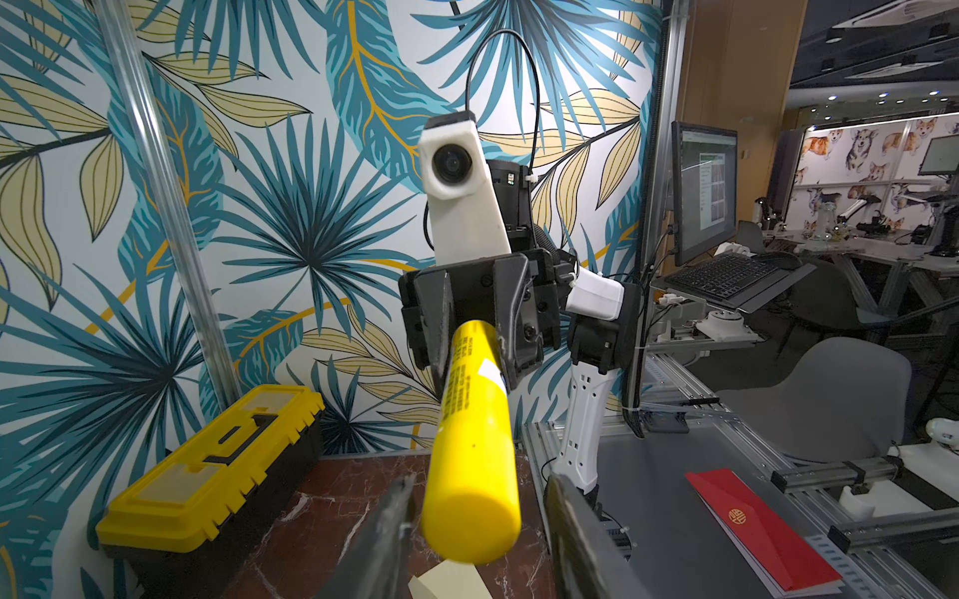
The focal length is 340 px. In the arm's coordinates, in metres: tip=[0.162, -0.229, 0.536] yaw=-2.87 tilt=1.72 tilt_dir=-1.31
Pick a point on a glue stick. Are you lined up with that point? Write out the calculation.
Glue stick: pixel (469, 498)
Going straight down, the gripper lands at: (478, 488)
Offset right in the picture: about -0.002 m
Offset up in the picture: about -0.014 m
Picture right, in the arm's axes = (cos(yaw), sin(yaw)) = (cos(-2.87), sin(-2.87)) = (-0.963, -0.268)
Picture up, in the arm's axes = (-sin(yaw), cos(yaw)) = (0.268, -0.963)
Move = offset right * picture right + offset up * picture up = -0.002 * (-0.963, -0.268) + (-0.014) * (0.268, -0.963) = (-0.002, 0.014) m
Goal = tip + move = (0.162, -0.229) + (-0.002, 0.014) = (0.160, -0.215) m
Distance to move = sqrt((-0.002)^2 + 0.014^2) = 0.014 m
Lined up (within 0.02 m)? 0.014 < 0.02, so yes
